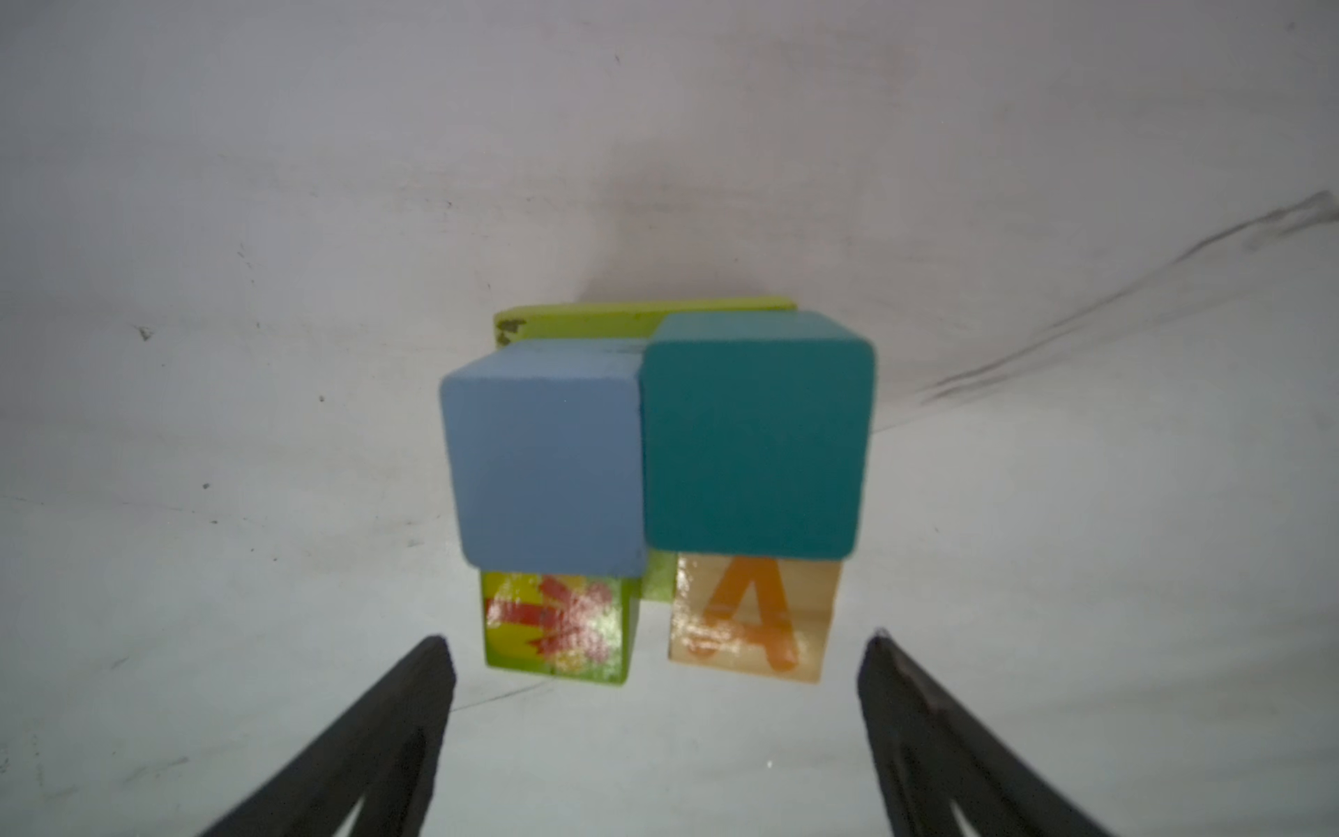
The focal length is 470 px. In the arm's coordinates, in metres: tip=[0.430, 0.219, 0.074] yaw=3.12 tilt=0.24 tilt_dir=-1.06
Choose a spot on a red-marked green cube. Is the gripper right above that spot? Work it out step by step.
Red-marked green cube: at (555, 626)
Spot straight below the gripper: (648, 664)
Gap right in the picture ≈ -0.017 m
Gap up in the picture ≈ 0.011 m
Picture right, in the arm's axes = (cos(yaw), sin(yaw)) = (cos(3.12), sin(3.12)) = (-1.000, 0.022)
Picture up, in the arm's axes = (-sin(yaw), cos(yaw)) = (-0.022, -1.000)
Move = gap right · picture right + gap up · picture up = -0.017 · (-1.000, 0.022) + 0.011 · (-0.022, -1.000) = (0.017, -0.011) m
Target = tip + move = (0.430, 0.219) + (0.017, -0.011) = (0.447, 0.208) m
Length of the move = √(0.017² + (-0.011)²) = 0.02025 m
Lined up (within 0.02 m)? 0.02025 ≥ 0.02, so no
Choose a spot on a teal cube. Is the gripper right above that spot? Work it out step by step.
Teal cube: at (757, 434)
Spot straight below the gripper: (648, 664)
Gap right in the picture ≈ 0.017 m
Gap up in the picture ≈ 0.052 m
Picture right, in the arm's axes = (cos(yaw), sin(yaw)) = (cos(3.12), sin(3.12)) = (-1.000, 0.022)
Picture up, in the arm's axes = (-sin(yaw), cos(yaw)) = (-0.022, -1.000)
Move = gap right · picture right + gap up · picture up = 0.017 · (-1.000, 0.022) + 0.052 · (-0.022, -1.000) = (-0.018, -0.052) m
Target = tip + move = (0.430, 0.219) + (-0.018, -0.052) = (0.412, 0.167) m
Length of the move = √((-0.018)² + (-0.052)²) = 0.055 m
Lined up (within 0.02 m)? 0.055 ≥ 0.02, so no
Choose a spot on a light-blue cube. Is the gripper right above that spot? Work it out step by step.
Light-blue cube: at (542, 464)
Spot straight below the gripper: (648, 664)
Gap right in the picture ≈ -0.013 m
Gap up in the picture ≈ 0.047 m
Picture right, in the arm's axes = (cos(yaw), sin(yaw)) = (cos(3.12), sin(3.12)) = (-1.000, 0.022)
Picture up, in the arm's axes = (-sin(yaw), cos(yaw)) = (-0.022, -1.000)
Move = gap right · picture right + gap up · picture up = -0.013 · (-1.000, 0.022) + 0.047 · (-0.022, -1.000) = (0.012, -0.047) m
Target = tip + move = (0.430, 0.219) + (0.012, -0.047) = (0.442, 0.172) m
Length of the move = √(0.012² + (-0.047)²) = 0.049 m
Lined up (within 0.02 m)? 0.049 ≥ 0.02, so no
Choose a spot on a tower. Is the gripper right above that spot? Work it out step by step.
Tower: at (696, 377)
Spot straight below the gripper: (648, 664)
Gap right in the picture ≈ 0.009 m
Gap up in the picture ≈ 0.059 m
Picture right, in the arm's axes = (cos(yaw), sin(yaw)) = (cos(3.12), sin(3.12)) = (-1.000, 0.022)
Picture up, in the arm's axes = (-sin(yaw), cos(yaw)) = (-0.022, -1.000)
Move = gap right · picture right + gap up · picture up = 0.009 · (-1.000, 0.022) + 0.059 · (-0.022, -1.000) = (-0.010, -0.059) m
Target = tip + move = (0.430, 0.219) + (-0.010, -0.059) = (0.420, 0.160) m
Length of the move = √((-0.010)² + (-0.059)²) = 0.060 m
Lined up (within 0.02 m)? 0.060 ≥ 0.02, so no
